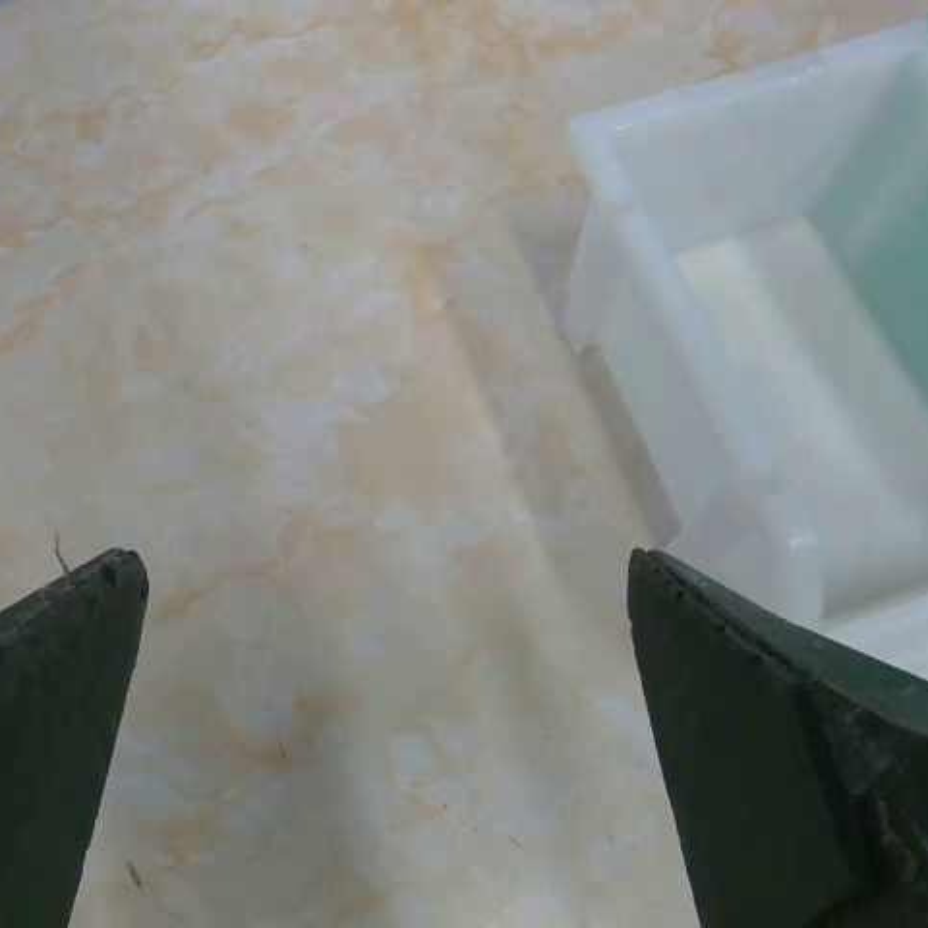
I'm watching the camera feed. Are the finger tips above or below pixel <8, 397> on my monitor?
below
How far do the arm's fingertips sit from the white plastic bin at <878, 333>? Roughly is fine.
about 24 cm
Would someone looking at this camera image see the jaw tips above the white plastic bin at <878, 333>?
no
